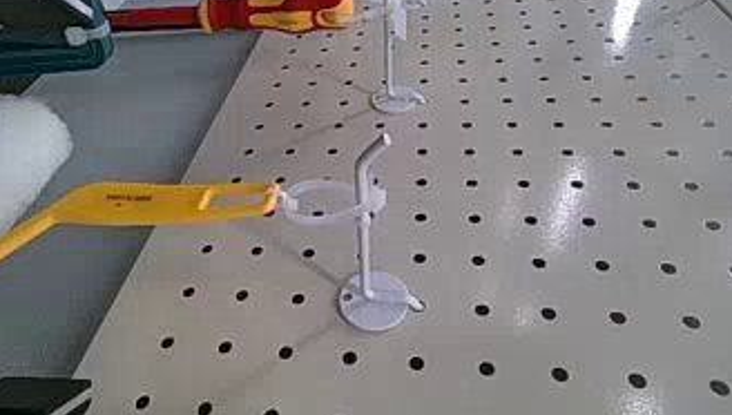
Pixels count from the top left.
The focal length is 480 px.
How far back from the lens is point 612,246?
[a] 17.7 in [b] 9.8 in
[b]

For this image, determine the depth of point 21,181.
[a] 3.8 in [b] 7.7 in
[b]

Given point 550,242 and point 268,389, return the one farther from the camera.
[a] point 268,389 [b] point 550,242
[b]

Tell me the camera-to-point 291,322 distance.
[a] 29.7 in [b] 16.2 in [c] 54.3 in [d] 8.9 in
[d]

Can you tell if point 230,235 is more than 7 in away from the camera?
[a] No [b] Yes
[b]

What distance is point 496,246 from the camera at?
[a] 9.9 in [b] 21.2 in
[a]

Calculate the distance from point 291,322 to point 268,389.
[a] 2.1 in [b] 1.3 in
[b]

